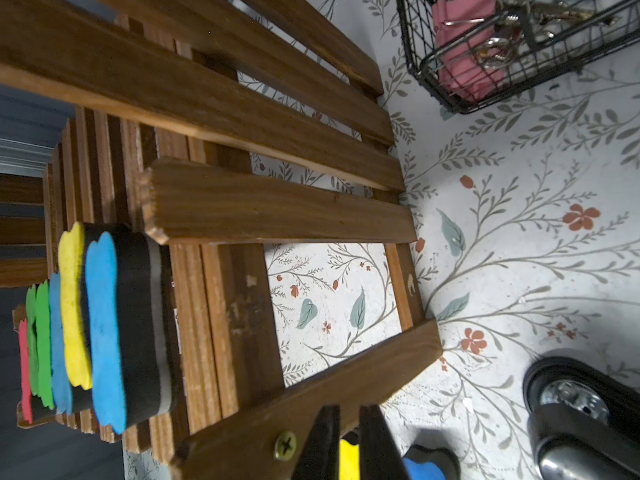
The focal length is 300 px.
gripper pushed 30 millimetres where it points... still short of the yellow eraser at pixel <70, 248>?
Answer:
Yes
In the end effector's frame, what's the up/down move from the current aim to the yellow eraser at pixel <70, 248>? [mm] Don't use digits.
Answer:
Up twenty-four millimetres
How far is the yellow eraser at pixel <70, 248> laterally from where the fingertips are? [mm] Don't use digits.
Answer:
Left one hundred thirty-three millimetres
